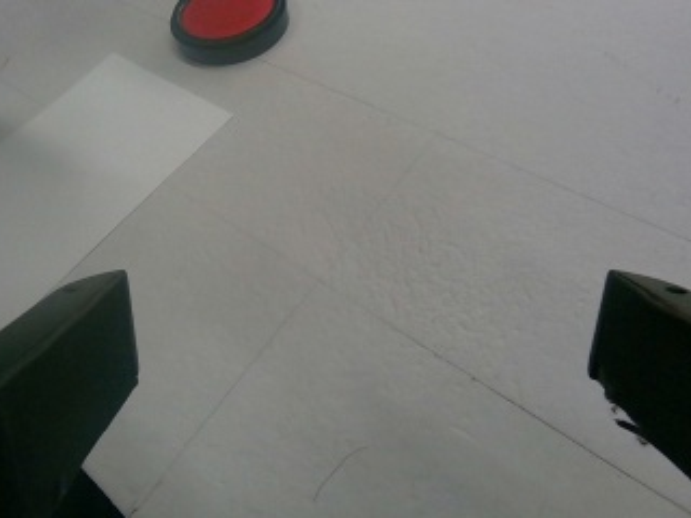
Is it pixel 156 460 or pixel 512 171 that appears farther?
pixel 512 171

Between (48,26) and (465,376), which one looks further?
(48,26)

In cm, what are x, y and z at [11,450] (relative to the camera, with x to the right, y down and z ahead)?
(-3.9, 2.2, 5.2)

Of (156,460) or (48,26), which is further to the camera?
(48,26)

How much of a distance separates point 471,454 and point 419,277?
66 millimetres

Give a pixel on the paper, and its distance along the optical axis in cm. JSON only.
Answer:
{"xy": [68, 180], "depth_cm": 23.0}

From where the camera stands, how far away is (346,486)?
0.504ft

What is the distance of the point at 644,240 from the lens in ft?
0.612

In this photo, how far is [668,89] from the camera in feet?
0.729

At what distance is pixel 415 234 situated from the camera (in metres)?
0.197

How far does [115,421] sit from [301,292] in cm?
8.4

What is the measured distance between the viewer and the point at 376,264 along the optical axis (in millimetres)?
192

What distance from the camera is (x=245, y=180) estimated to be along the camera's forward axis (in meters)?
0.219

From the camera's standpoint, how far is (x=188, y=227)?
0.686 ft

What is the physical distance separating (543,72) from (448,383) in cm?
16.3

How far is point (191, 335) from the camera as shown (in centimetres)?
18.4

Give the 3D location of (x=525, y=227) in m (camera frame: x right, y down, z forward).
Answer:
(0.072, -0.013, 0.194)

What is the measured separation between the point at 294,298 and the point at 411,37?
0.163m
